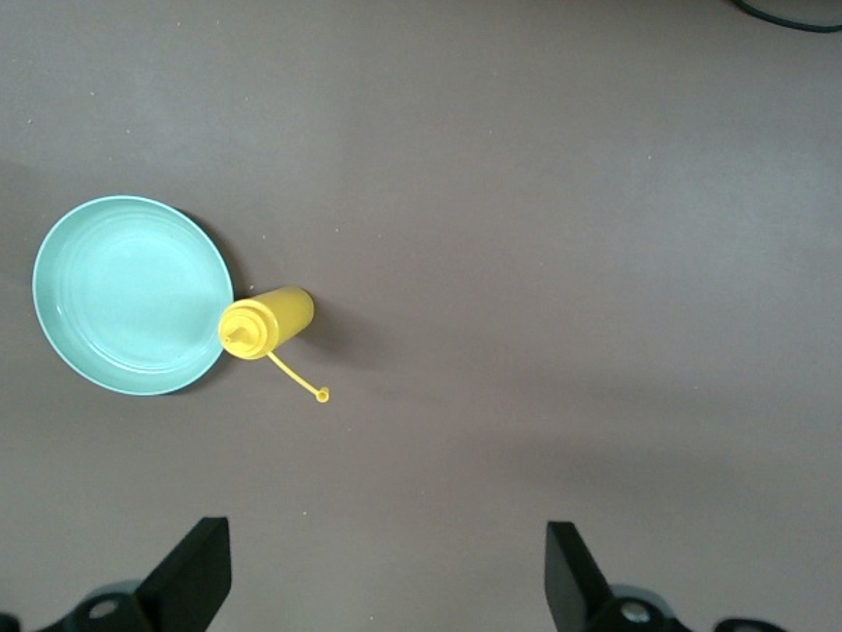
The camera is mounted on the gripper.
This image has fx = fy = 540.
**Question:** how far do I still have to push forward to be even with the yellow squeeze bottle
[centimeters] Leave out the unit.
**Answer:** 25

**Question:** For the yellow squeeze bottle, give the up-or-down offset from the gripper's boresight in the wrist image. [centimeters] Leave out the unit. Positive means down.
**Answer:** -4

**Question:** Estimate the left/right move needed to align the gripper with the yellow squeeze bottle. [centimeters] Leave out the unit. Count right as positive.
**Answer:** -11

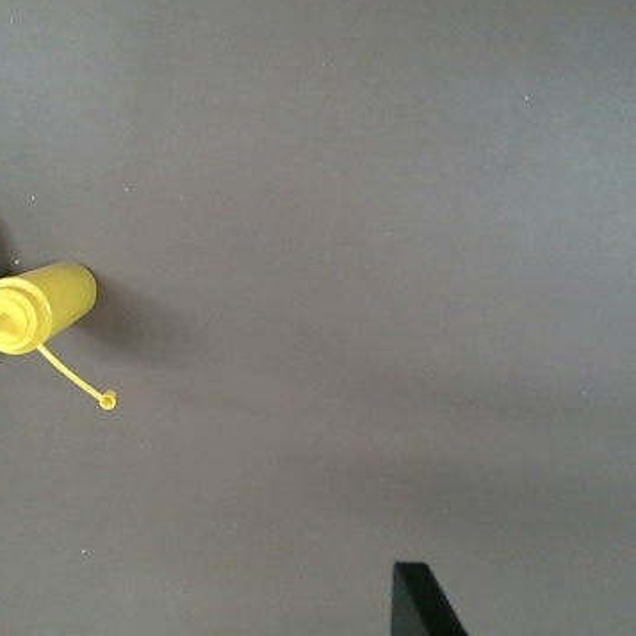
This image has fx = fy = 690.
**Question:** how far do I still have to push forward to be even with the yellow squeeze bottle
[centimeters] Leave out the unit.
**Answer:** 25

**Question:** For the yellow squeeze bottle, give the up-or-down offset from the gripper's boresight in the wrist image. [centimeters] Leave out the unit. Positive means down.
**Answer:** -4

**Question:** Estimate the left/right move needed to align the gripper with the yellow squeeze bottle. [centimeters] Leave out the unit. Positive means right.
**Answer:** -11

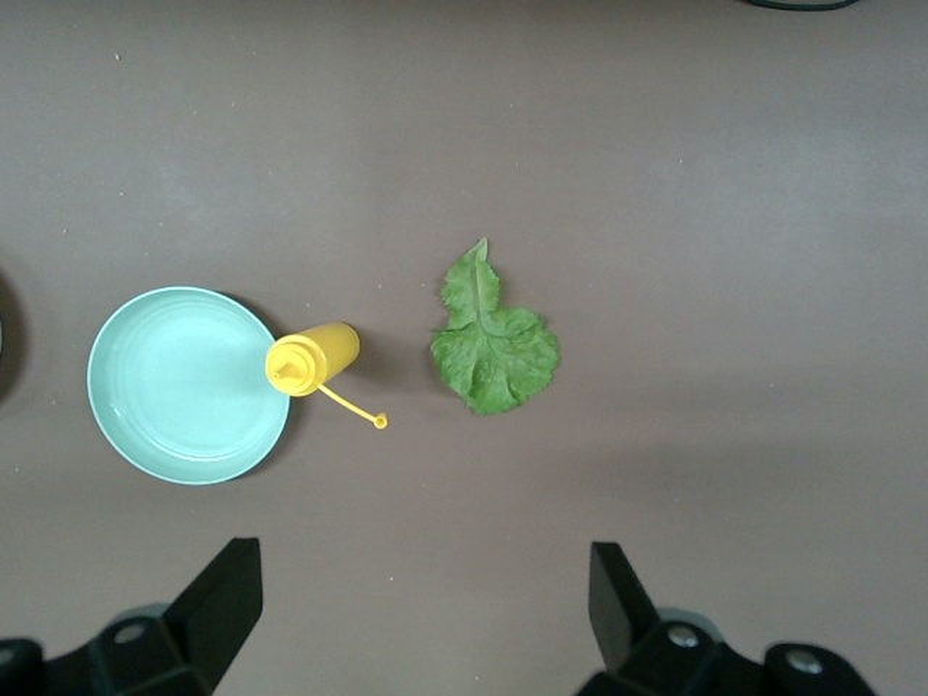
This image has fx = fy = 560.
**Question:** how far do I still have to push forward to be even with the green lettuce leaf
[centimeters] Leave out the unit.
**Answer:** 40

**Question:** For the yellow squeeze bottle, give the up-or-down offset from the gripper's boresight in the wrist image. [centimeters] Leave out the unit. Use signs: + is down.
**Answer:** -3

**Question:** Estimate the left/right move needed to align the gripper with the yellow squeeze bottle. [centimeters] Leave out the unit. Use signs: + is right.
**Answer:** -10

